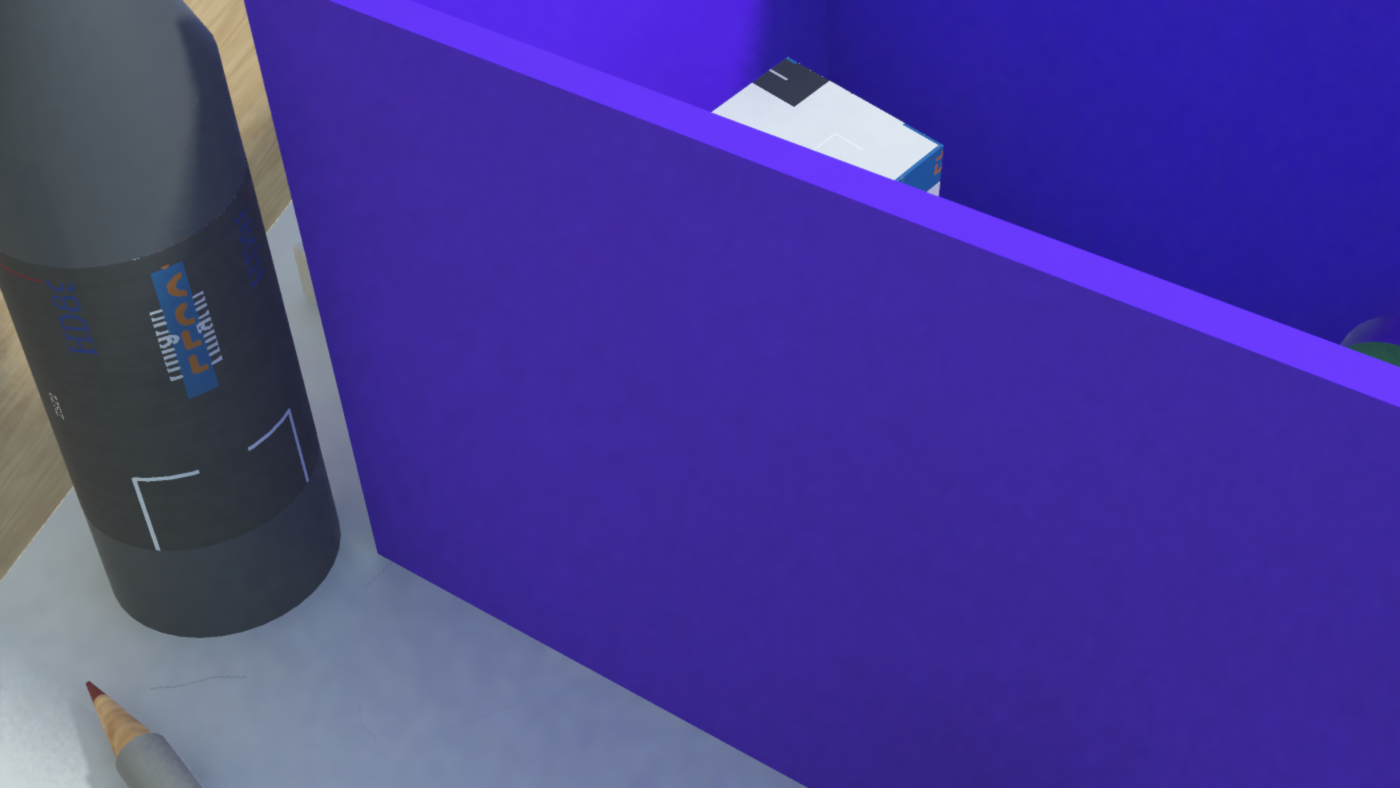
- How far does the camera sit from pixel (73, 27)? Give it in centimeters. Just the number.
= 53.8
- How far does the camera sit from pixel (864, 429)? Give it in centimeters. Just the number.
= 50.0
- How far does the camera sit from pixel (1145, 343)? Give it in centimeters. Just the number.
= 42.8
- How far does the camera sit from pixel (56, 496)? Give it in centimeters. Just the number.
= 117.2
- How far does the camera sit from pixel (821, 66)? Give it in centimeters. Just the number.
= 79.4
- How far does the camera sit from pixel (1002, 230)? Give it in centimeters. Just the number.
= 44.5
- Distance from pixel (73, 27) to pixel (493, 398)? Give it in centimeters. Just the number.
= 14.9
